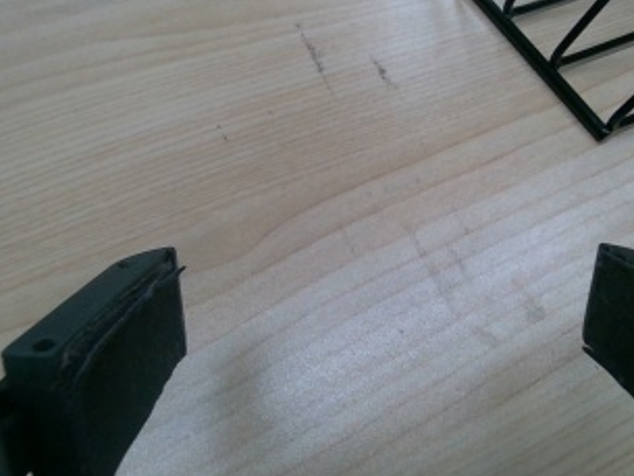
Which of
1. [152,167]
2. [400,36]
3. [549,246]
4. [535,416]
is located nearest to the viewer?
[535,416]

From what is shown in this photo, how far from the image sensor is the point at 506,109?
161mm

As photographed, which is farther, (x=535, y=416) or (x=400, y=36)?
(x=400, y=36)

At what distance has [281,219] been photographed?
14.7 centimetres

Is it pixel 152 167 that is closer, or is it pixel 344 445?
pixel 344 445

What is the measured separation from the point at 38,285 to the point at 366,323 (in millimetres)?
102

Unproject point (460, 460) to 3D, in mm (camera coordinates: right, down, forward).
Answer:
(37, 57, 113)

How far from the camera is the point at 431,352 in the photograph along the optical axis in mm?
126

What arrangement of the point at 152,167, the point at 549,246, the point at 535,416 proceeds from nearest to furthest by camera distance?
1. the point at 535,416
2. the point at 549,246
3. the point at 152,167

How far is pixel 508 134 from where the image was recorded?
0.156m

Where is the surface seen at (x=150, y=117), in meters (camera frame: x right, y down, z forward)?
(-0.061, -0.045, 0.170)

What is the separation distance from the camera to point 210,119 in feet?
0.549

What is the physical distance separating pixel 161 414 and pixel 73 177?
0.291 feet

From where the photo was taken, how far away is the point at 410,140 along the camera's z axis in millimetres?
158

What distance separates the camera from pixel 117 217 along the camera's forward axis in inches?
5.99

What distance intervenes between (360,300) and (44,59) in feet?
0.530

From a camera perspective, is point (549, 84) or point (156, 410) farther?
point (549, 84)

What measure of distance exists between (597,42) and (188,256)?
0.176 metres

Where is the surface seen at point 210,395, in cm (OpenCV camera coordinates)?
(-2.9, 4.3, 12.5)

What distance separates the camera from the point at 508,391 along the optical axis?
4.71 inches

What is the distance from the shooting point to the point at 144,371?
79 mm

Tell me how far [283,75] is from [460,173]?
77 mm

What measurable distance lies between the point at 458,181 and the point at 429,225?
2.0cm
